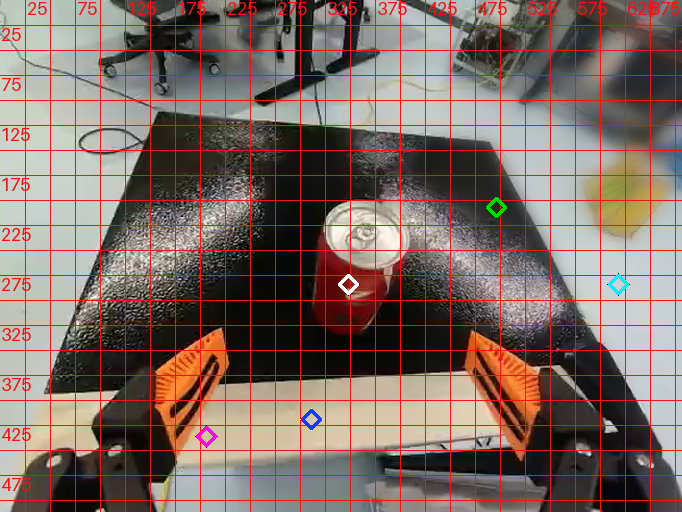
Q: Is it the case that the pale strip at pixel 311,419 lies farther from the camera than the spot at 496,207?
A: no
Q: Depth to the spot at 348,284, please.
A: approx. 19.6 centimeters
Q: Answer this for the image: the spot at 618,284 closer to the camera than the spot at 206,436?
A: no
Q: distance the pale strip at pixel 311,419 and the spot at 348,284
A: approx. 10.5 centimeters
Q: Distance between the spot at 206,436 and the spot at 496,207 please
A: approx. 38.9 centimeters
